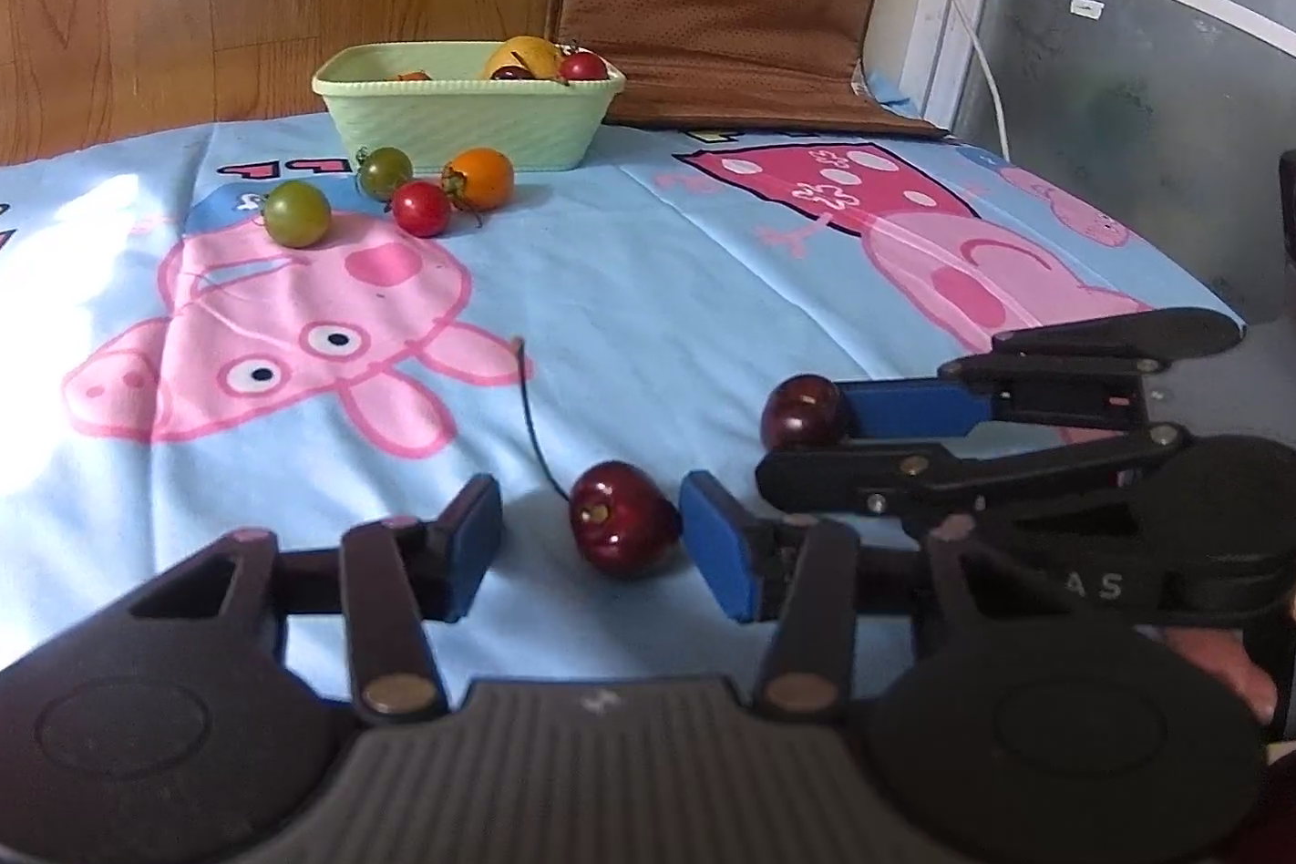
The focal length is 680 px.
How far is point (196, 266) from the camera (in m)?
0.24
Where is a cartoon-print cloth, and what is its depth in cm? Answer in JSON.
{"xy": [99, 374], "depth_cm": 18.1}
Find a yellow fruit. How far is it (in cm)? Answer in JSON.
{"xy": [535, 53], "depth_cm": 38.1}
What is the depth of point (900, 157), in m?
0.49
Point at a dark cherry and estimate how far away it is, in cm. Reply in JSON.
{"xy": [626, 526], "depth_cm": 14.4}
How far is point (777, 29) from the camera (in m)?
0.63
